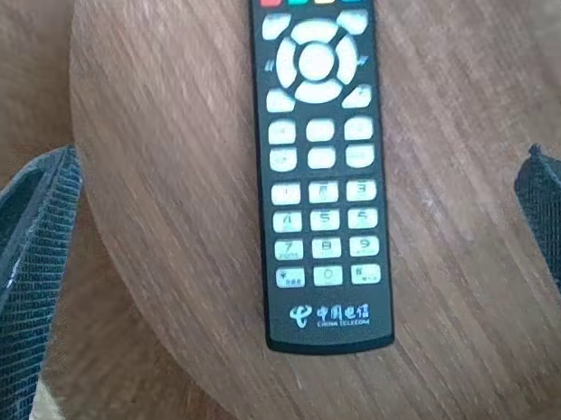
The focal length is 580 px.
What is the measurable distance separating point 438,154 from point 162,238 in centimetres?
12.3

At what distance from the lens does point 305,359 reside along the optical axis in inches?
10.04

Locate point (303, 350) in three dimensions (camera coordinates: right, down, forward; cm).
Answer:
(0.8, 5.5, 23.1)

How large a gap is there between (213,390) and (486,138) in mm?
157

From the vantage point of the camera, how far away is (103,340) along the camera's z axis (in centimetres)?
20.9

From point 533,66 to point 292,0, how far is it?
105 millimetres

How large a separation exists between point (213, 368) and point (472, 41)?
0.578 feet

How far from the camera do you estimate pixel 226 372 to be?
0.25 metres

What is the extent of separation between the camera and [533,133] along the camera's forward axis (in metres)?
0.25

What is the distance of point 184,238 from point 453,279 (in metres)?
0.12

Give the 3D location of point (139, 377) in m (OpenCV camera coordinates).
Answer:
(-0.052, 0.062, 0.216)

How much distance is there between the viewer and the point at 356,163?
9.07 inches

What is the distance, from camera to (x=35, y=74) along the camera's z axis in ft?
0.69

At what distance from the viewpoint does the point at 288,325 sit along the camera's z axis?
0.757 feet

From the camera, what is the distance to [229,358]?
0.25m

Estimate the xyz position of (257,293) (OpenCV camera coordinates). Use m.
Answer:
(-0.010, 0.035, 0.252)

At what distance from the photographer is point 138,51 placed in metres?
0.24

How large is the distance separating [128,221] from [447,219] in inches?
5.35
